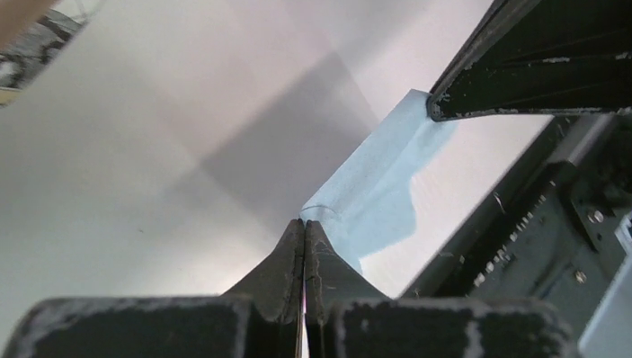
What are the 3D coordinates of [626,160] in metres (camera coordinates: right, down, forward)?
(0.275, -0.016, 0.345)

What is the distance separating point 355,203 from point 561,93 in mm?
98

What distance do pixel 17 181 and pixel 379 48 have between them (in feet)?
0.712

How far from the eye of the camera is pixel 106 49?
0.188 meters

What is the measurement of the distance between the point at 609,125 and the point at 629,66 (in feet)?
0.875

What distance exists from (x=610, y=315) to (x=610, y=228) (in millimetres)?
84

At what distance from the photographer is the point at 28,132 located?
17.1 centimetres

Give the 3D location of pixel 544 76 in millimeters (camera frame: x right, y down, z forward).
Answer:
(94, -42, 160)

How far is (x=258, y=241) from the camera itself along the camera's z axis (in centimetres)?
21.5

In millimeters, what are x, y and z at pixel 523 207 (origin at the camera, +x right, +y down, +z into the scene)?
(170, 23, 318)

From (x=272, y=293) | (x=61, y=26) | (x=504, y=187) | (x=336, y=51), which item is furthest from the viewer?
(x=504, y=187)

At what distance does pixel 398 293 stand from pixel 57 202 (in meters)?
0.201

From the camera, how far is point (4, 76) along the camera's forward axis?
131 mm

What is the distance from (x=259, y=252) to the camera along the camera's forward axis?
21.5 cm

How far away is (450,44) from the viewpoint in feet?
0.952

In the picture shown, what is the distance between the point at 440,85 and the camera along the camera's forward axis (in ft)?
0.598

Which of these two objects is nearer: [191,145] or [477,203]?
[191,145]

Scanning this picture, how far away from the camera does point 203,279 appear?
7.90 inches

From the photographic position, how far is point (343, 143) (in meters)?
0.243

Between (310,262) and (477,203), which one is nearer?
(310,262)

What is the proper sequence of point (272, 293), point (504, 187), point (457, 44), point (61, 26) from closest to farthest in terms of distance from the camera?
point (272, 293)
point (61, 26)
point (457, 44)
point (504, 187)

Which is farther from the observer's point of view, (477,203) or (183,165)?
(477,203)

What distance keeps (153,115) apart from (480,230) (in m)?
0.250
